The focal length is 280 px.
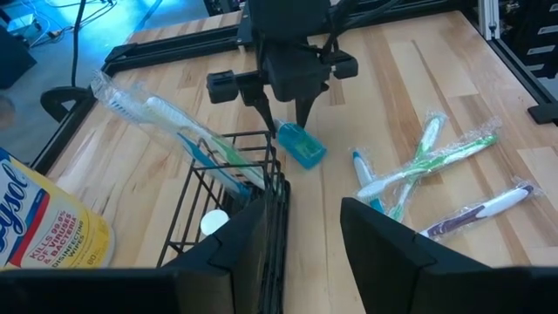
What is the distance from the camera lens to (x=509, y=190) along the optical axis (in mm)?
283

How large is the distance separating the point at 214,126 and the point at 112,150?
178 mm

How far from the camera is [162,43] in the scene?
63.8 centimetres

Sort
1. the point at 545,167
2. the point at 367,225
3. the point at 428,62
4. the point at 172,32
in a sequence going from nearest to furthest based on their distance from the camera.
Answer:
1. the point at 367,225
2. the point at 545,167
3. the point at 428,62
4. the point at 172,32

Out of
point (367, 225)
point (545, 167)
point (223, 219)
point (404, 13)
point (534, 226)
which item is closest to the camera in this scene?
point (367, 225)

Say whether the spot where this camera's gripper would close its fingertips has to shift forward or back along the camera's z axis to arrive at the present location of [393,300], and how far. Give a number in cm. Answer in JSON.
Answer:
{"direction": "back", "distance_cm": 4.2}

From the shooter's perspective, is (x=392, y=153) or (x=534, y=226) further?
(x=392, y=153)

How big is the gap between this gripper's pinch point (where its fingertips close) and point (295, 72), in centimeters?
18.5

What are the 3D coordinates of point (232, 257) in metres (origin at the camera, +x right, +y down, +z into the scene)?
(-0.011, 0.022, 0.062)

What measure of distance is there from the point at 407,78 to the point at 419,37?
116 millimetres

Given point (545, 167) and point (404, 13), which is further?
point (404, 13)

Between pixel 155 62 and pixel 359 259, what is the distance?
0.653 metres

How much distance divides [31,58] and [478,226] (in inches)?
160.39

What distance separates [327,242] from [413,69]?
1.010ft

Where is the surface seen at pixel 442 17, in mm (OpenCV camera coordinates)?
(292, -256, 504)

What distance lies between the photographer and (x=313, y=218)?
0.311 m

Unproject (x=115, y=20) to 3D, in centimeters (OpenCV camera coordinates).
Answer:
(-191.2, -160.9, 323.1)

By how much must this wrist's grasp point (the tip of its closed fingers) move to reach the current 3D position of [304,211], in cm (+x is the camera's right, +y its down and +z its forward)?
(1.7, 3.9, 20.9)

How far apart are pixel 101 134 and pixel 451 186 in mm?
539

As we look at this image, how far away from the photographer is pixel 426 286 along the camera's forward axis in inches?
2.18

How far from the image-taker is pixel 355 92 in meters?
0.426

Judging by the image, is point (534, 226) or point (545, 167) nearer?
point (534, 226)

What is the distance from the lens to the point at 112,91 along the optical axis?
0.632 ft

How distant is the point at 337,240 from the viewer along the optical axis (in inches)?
11.42

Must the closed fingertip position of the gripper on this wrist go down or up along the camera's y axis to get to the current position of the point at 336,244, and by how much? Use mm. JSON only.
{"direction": "down", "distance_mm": 68}

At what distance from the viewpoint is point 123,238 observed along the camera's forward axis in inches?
13.62

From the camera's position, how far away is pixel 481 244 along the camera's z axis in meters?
0.259
